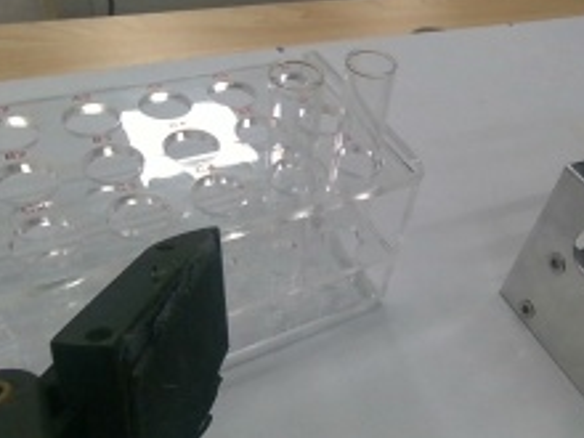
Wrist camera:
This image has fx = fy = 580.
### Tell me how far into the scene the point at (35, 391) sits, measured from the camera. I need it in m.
0.065 m

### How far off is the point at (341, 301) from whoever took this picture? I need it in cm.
23.1 cm

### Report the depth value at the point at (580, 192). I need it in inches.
7.6 in

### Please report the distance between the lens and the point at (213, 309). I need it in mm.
91 mm

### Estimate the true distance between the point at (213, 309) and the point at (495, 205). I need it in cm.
23.4 cm

